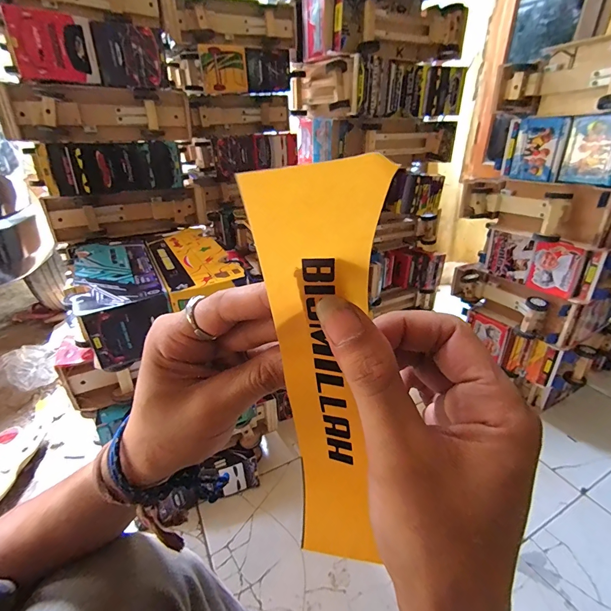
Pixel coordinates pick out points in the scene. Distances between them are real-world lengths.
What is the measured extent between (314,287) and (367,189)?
48 millimetres

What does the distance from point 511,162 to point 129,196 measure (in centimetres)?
91.0

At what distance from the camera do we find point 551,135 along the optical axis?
0.73m

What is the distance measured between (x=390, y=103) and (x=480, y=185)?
41.0 centimetres

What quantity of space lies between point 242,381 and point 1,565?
0.26 metres

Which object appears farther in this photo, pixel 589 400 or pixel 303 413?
pixel 589 400

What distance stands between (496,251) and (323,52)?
732 millimetres

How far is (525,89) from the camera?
742 mm

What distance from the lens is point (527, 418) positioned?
0.13 meters

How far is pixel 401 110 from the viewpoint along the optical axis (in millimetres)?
1107

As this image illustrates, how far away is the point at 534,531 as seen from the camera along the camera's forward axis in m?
0.72

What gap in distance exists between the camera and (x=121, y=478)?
0.19 meters

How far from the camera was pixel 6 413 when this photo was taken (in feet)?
3.66

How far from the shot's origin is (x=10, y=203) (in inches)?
44.62

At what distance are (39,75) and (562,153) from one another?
1043 millimetres

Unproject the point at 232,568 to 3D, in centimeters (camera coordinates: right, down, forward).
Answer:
(-14.2, 51.1, 66.7)

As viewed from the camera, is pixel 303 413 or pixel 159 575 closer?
pixel 303 413

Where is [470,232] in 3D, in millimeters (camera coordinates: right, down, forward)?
(844, -375, 1752)

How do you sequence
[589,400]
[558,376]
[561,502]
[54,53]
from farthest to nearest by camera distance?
[589,400]
[558,376]
[561,502]
[54,53]

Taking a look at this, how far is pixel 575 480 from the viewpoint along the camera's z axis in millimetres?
812

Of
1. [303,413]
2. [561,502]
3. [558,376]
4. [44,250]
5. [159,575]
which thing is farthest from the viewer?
[44,250]

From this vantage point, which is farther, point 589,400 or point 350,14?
point 589,400

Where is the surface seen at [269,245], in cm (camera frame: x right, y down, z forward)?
(-1.2, -2.0, 11.1)
